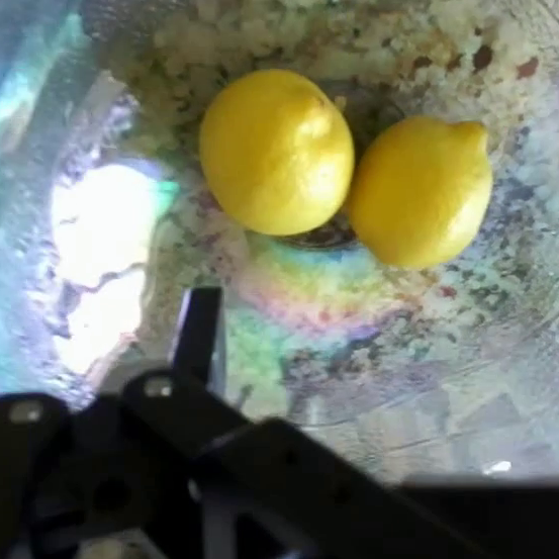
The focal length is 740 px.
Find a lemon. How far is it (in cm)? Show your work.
Location: (274, 129)
Edges: (239, 79), (314, 228)
Span in the image = sqrt((314 - 239)^2 + (228 - 79)^2) = 167 px
Real span: about 6.5 cm
Distance = focal length * real span / span in the image = 740 * 6.5 / 167 = 28.8 cm
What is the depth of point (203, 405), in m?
0.110
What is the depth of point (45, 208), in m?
0.302
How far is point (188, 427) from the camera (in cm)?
10.5
